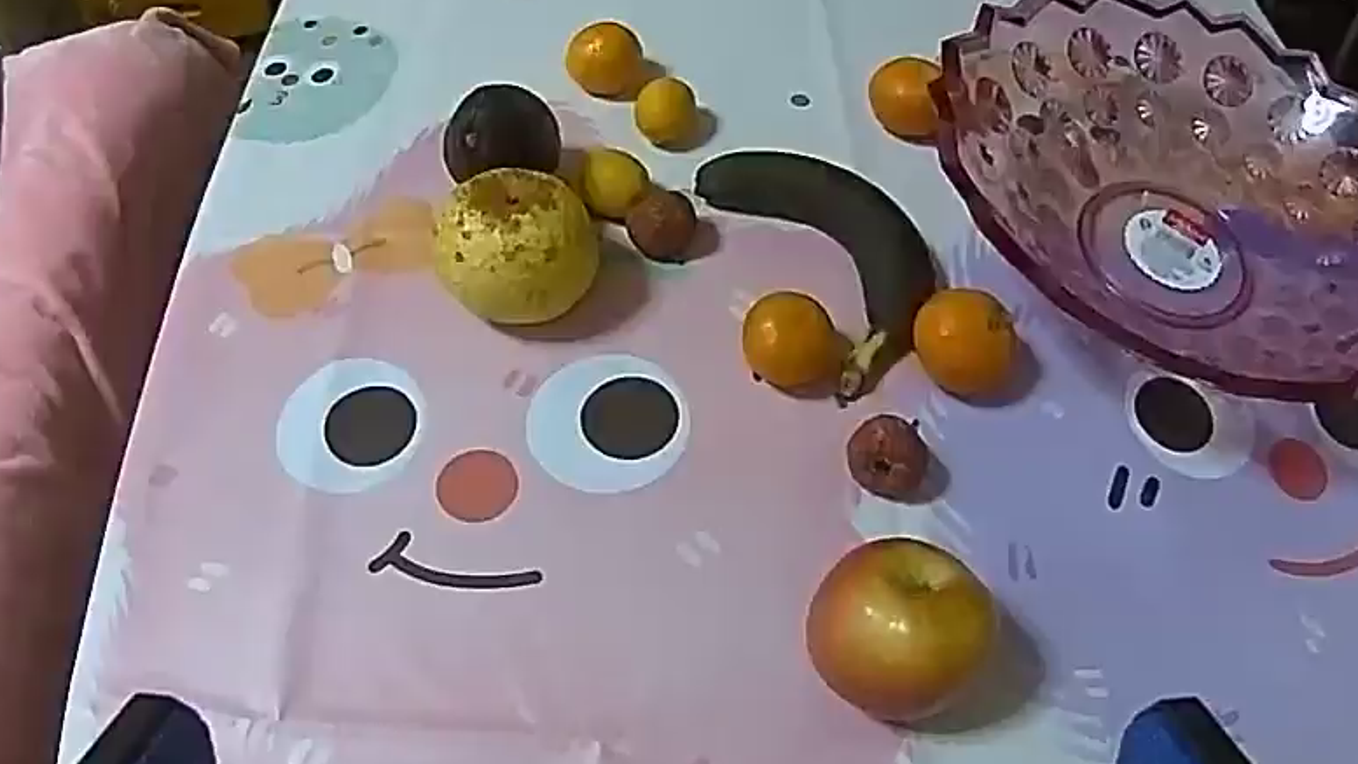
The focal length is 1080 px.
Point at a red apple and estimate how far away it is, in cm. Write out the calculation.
Location: (897, 625)
Opposite edges: (846, 700), (949, 555)
Apparent size = √((949 − 846)² + (700 − 555)²) = 178 px
Actual size ≈ 6.1 cm
Depth = focal length × actual size / apparent size = 1080 × 6.1 / 178 = 37.0 cm
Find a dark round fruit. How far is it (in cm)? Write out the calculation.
Location: (498, 128)
Opposite edges: (442, 137), (558, 124)
Apparent size = √((558 − 442)² + (137 − 124)²) = 117 px
Actual size ≈ 5.5 cm
Depth = focal length × actual size / apparent size = 1080 × 5.5 / 117 = 50.8 cm
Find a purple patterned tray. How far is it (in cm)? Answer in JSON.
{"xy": [1217, 207], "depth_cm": 52.1}
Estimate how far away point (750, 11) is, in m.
0.618
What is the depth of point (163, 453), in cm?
45.4
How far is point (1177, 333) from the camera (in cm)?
47.1
